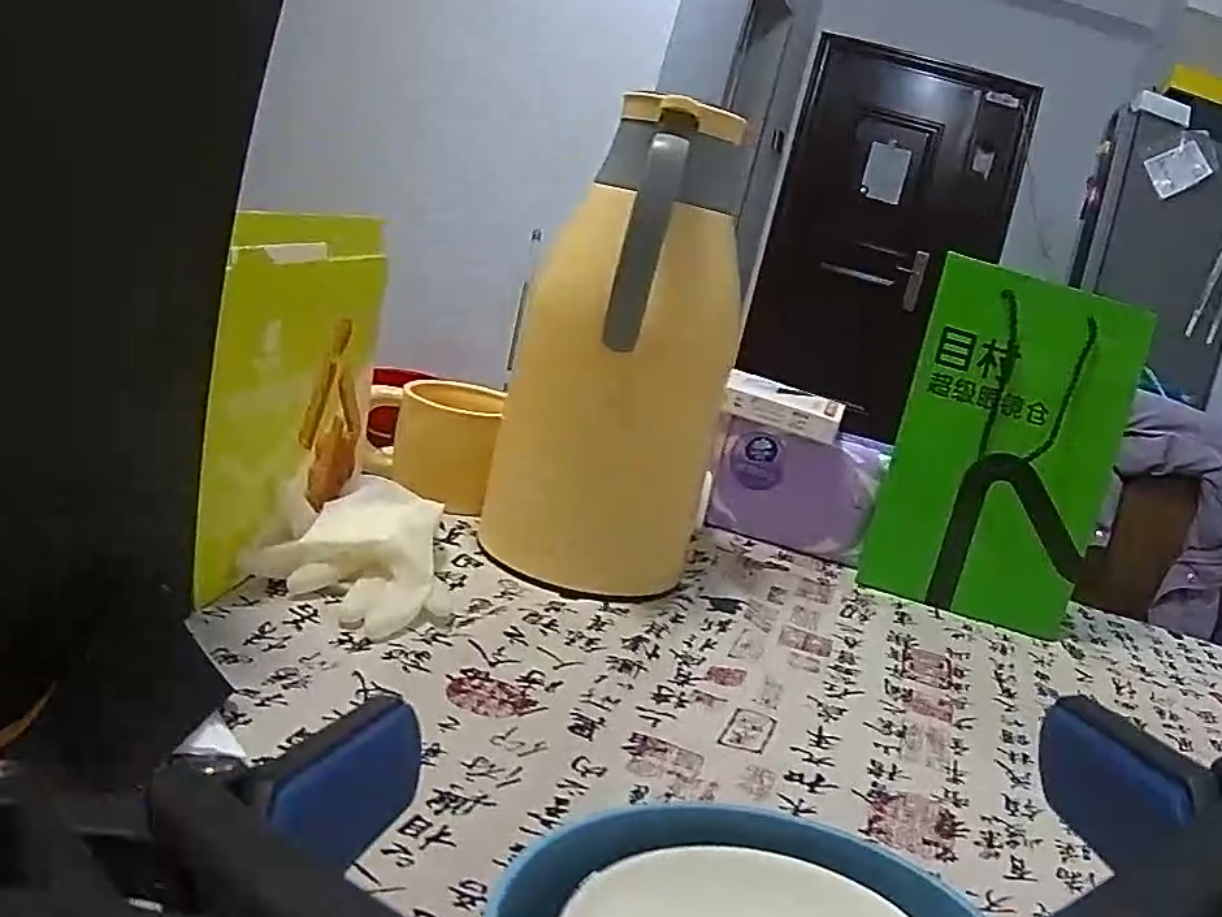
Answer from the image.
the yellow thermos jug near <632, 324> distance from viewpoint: 56 cm.
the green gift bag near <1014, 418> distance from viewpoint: 75 cm.
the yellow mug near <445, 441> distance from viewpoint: 69 cm.
